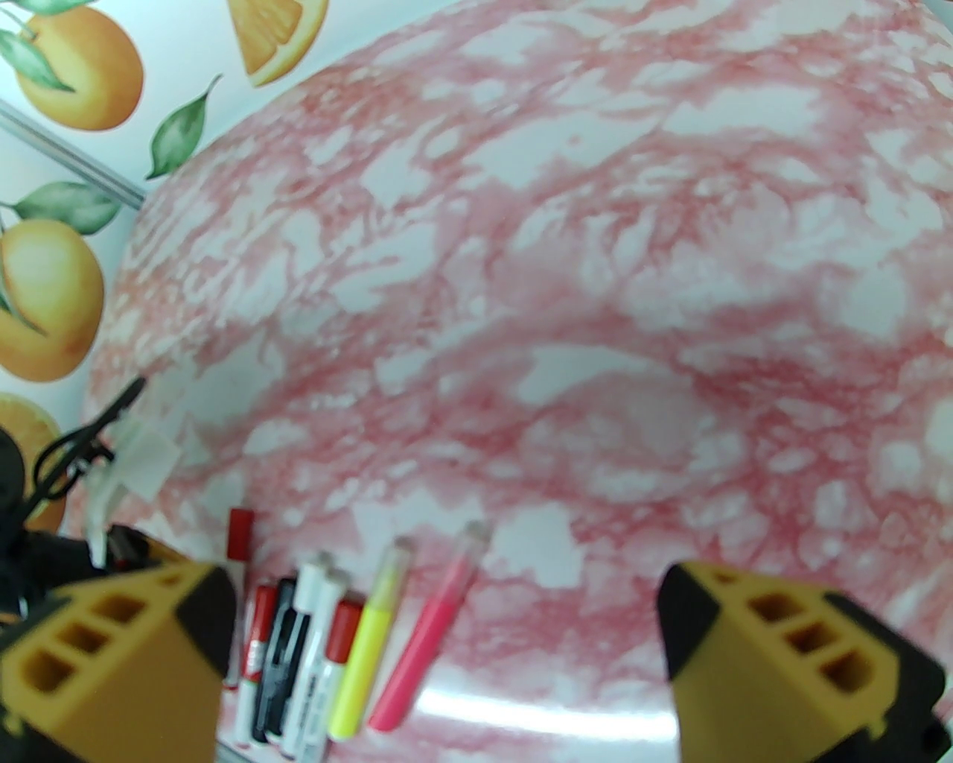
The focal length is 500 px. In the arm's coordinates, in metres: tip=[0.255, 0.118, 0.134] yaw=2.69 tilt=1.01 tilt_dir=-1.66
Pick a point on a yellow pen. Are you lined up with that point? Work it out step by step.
Yellow pen: pixel (371, 656)
Spot straight below the gripper: (604, 580)
Offset right in the image ≈ -0.123 m
Offset up in the image ≈ -0.041 m
Image right, in the arm's axes = (cos(yaw), sin(yaw)) = (cos(2.69), sin(2.69)) = (-0.900, 0.436)
Image up, in the arm's axes = (-sin(yaw), cos(yaw)) = (-0.436, -0.900)
Move = offset right × image right + offset up × image up = -0.123 × (-0.900, 0.436) + (-0.041) × (-0.436, -0.900) = (0.129, -0.017) m
Goal = tip + move = (0.255, 0.118) + (0.129, -0.017) = (0.384, 0.101) m
Distance to move = √(0.129² + (-0.017)²) = 0.130 m
Lined up (within 0.02 m)? 0.130 ≥ 0.02, so no
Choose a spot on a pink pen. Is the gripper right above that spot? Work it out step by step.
Pink pen: pixel (432, 641)
Spot straight below the gripper: (604, 580)
Offset right in the image ≈ -0.084 m
Offset up in the image ≈ -0.029 m
Image right, in the arm's axes = (cos(yaw), sin(yaw)) = (cos(2.69), sin(2.69)) = (-0.900, 0.436)
Image up, in the arm's axes = (-sin(yaw), cos(yaw)) = (-0.436, -0.900)
Move = offset right × image right + offset up × image up = -0.084 × (-0.900, 0.436) + (-0.029) × (-0.436, -0.900) = (0.088, -0.011) m
Goal = tip + move = (0.255, 0.118) + (0.088, -0.011) = (0.343, 0.107) m
Distance to move = √(0.088² + (-0.011)²) = 0.089 m
Lined up (within 0.02 m)? 0.089 ≥ 0.02, so no
